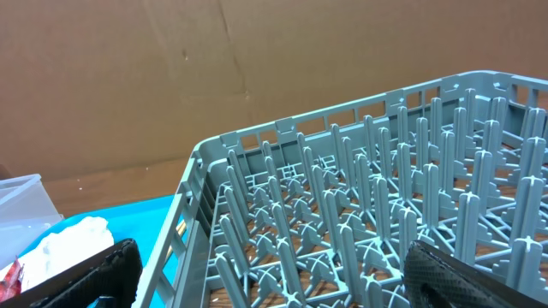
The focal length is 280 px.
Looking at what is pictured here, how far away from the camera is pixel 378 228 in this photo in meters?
0.296

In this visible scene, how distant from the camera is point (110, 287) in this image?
0.258 ft

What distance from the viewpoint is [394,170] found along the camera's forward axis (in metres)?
0.409

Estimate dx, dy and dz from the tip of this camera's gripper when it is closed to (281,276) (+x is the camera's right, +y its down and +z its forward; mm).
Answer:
(10, 95, 196)

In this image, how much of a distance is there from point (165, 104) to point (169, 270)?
393mm

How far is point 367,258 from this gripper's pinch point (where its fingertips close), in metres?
0.208

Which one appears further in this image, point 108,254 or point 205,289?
point 205,289

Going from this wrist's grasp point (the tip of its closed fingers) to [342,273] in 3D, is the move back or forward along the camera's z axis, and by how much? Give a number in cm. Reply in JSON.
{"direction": "forward", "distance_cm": 18.1}

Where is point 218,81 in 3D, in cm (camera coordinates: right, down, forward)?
(-11.1, -15.0, 58.7)

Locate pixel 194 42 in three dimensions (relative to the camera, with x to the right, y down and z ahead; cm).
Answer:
(-15.4, -22.2, 55.5)

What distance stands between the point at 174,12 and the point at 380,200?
503mm

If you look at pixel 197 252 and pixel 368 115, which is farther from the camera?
pixel 368 115

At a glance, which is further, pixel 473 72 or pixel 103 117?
pixel 103 117

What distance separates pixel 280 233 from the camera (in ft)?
0.919

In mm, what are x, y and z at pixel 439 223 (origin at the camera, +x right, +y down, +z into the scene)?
(186, 79, 306)

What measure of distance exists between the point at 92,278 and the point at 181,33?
56.6 centimetres

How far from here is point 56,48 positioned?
0.594m

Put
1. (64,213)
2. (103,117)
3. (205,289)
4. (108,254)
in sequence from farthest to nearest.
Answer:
(103,117), (64,213), (205,289), (108,254)

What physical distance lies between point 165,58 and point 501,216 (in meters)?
0.606

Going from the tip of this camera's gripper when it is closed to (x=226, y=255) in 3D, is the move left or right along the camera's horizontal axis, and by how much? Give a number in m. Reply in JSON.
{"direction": "left", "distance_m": 0.037}

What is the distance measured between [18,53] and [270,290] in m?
0.743

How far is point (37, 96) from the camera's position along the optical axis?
2.152ft

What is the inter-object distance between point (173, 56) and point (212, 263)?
0.434m

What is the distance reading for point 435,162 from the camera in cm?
39.7

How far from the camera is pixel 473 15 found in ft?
1.580

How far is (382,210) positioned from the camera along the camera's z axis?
291 millimetres

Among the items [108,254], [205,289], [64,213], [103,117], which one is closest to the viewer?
[108,254]
